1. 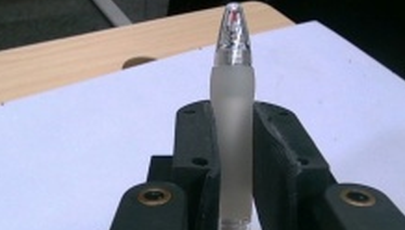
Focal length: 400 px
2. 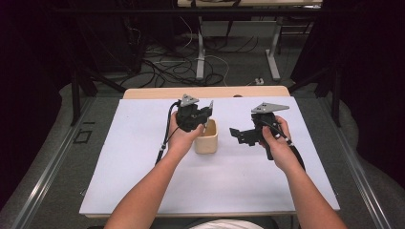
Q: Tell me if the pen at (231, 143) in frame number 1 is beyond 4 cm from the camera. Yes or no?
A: yes
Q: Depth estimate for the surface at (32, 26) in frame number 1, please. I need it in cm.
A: 154.0 cm
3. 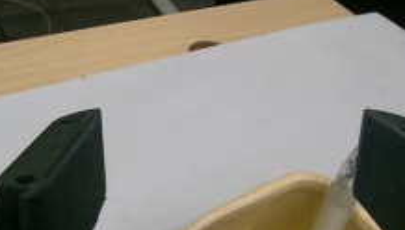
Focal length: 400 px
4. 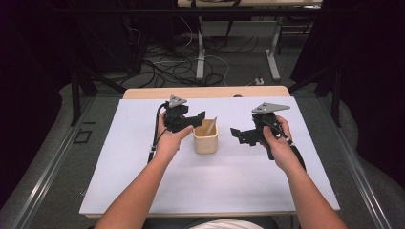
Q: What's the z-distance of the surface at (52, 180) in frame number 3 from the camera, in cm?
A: 7.3 cm
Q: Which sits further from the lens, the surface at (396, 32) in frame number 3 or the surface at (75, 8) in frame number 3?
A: the surface at (75, 8) in frame number 3
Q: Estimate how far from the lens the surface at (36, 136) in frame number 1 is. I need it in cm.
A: 30.7 cm
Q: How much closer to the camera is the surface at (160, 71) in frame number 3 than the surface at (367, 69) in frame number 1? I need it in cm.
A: 8.8 cm
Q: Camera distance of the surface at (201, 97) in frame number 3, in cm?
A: 35.8 cm
